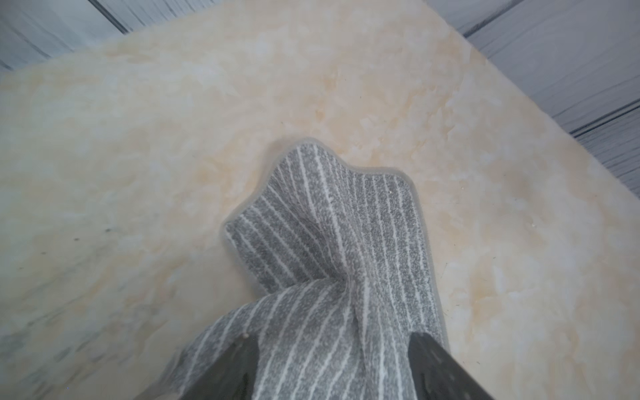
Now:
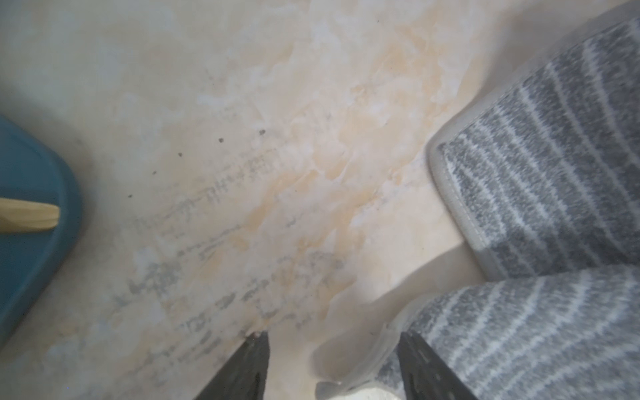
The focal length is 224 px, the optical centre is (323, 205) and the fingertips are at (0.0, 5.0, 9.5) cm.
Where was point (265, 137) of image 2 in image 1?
[109, 233]
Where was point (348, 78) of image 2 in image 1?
[171, 190]
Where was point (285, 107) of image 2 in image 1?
[126, 213]
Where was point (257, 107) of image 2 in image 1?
[106, 215]
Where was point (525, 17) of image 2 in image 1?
[282, 145]
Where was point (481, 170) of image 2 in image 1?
[248, 234]
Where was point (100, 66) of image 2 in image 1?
out of view
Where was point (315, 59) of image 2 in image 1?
[150, 181]
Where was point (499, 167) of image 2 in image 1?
[265, 230]
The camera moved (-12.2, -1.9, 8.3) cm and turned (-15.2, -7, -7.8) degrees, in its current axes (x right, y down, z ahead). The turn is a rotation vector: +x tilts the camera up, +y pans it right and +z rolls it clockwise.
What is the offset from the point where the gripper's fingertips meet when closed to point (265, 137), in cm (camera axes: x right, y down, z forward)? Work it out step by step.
Match in image 1: (109, 233)
Lens distortion: small
With the camera's turn undone = (109, 233) rotated by (15.2, 7, 7.8) degrees = (155, 148)
Parallax in x = 155 - 265 = -110 px
Pixels from centre = 155 - 323 = -168 px
Depth = (focal length * move right - pixels from centre * move ahead) / parallax = (224 * (-12.2) - (-168) * 8.3) / (-110) = (-2732.8 - (-1394.4)) / (-110) = -1338.4 / (-110) = 12.2 cm
Right of the camera: about -3.2 cm
Down from the camera: about -3.4 cm
Offset = (right, down, depth) - fingertips = (-3.2, -3.4, 12.2) - (0.0, 5.0, 9.5) = (-3.2, -8.4, 2.7) cm
Between the fingers? no
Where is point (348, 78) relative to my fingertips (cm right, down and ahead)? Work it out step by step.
Match in image 1: (171, 190)
Lens distortion: small
With the camera's turn undone = (171, 190) rotated by (15.2, 7, 7.8) degrees = (207, 112)
Parallax in x = 207 - 348 = -141 px
Pixels from centre = 207 - 323 = -116 px
Depth = (focal length * move right - pixels from centre * move ahead) / parallax = (224 * (-12.2) - (-116) * 8.3) / (-141) = (-2732.8 - (-962.8)) / (-141) = -1770 / (-141) = 12.6 cm
Right of the camera: about 1.4 cm
Down from the camera: about -6.7 cm
Offset = (right, down, depth) - fingertips = (1.4, -6.7, 12.6) - (0.0, 5.0, 9.5) = (1.4, -11.7, 3.1) cm
Between the fingers? no
